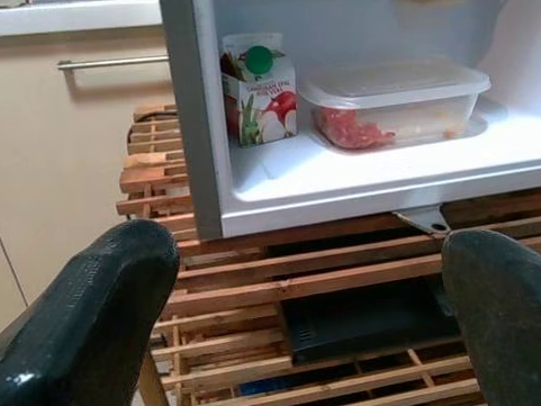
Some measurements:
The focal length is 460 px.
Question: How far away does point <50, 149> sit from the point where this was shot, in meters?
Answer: Approximately 0.767 m.

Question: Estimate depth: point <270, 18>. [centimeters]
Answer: I'd say 48.4 cm.

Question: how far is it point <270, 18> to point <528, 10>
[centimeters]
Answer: Best guess: 27.1 cm.

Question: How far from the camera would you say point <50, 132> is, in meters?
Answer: Maybe 0.754 m.

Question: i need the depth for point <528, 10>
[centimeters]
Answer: It's 48.1 cm away.

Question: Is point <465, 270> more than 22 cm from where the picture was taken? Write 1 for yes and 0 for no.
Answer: 0

